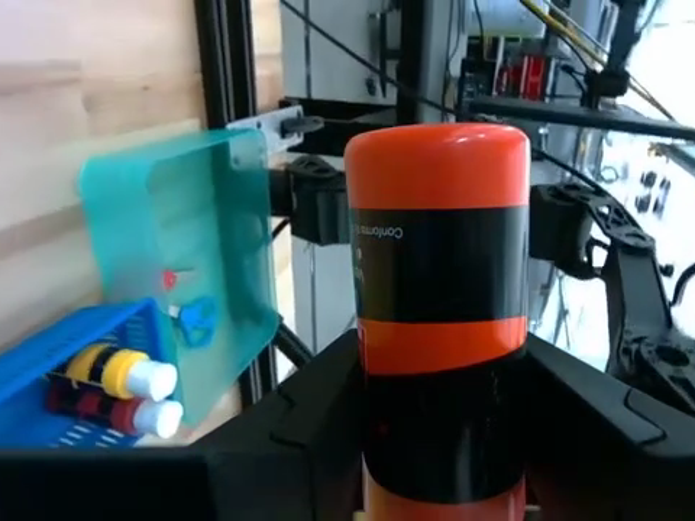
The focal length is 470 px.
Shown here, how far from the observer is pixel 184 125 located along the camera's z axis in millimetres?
492

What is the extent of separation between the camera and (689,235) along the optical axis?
3.631 metres

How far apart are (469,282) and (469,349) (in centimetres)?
1.1

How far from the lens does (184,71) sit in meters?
0.480

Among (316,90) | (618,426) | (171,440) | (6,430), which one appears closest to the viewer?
(618,426)

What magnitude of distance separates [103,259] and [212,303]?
0.577 ft

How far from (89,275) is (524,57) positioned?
4.598 meters

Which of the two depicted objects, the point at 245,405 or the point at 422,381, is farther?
the point at 245,405

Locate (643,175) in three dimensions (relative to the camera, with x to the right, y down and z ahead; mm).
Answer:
(2972, -854, 4407)

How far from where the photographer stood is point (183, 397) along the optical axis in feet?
1.582

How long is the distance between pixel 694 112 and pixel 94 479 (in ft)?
15.033

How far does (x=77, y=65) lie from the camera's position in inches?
14.56

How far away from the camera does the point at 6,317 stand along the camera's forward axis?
13.60 inches

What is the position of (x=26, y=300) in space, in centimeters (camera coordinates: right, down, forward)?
(-22.7, 2.9, 35.7)

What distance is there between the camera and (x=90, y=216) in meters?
0.392

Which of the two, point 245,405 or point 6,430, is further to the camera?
point 245,405

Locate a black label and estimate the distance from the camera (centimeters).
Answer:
[435,261], 7.6 centimeters

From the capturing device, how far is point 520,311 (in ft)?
0.270
